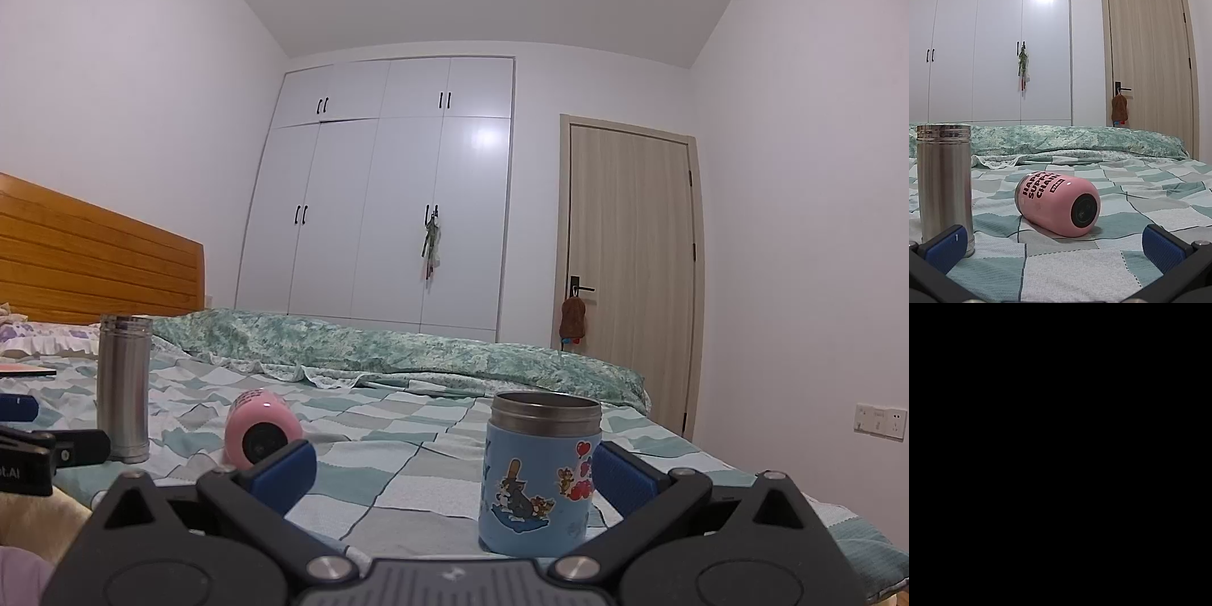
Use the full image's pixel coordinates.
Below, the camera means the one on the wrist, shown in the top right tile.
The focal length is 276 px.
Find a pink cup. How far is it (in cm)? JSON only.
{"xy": [1057, 204], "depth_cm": 32.8}
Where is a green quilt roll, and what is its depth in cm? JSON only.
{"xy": [1075, 138], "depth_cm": 114.9}
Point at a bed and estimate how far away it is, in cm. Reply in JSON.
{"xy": [1130, 266], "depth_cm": 24.0}
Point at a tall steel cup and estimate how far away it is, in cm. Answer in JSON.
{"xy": [944, 188], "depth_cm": 25.9}
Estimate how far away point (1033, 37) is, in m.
2.220
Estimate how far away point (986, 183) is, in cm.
68.8
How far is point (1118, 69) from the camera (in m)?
2.268
